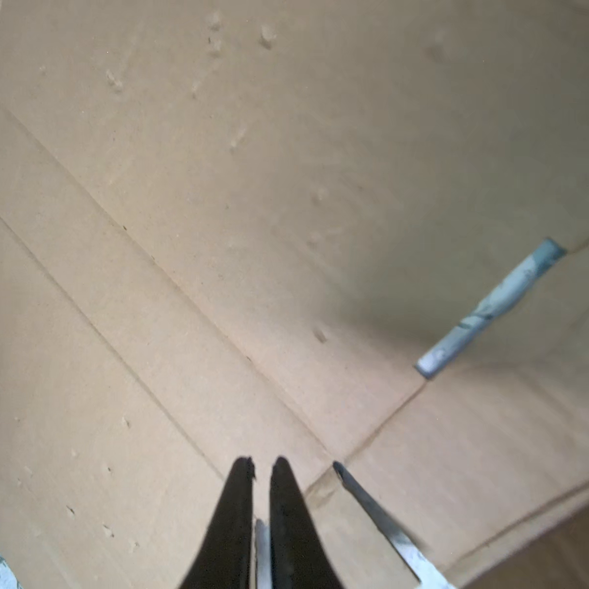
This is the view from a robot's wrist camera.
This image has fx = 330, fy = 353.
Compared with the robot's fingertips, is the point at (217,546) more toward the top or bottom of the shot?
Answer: Bottom.
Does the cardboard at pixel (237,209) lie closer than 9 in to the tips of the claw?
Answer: Yes.
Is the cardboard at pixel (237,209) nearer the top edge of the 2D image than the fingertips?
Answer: Yes.
